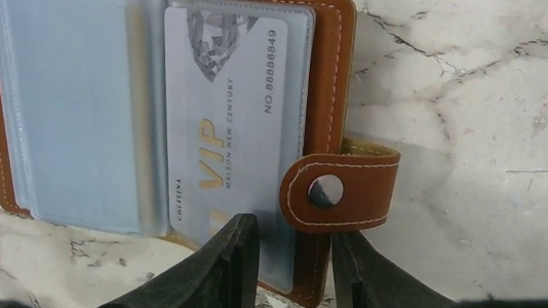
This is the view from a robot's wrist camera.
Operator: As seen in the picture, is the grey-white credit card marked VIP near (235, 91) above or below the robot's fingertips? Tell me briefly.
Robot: The grey-white credit card marked VIP near (235, 91) appears above the robot's fingertips in the picture.
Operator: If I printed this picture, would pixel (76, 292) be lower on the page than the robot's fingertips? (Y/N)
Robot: Y.
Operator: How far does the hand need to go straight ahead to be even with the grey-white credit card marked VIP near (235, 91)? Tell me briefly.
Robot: 2.9 centimeters along the approach axis.
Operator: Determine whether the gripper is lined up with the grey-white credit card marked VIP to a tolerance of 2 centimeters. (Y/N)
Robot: N
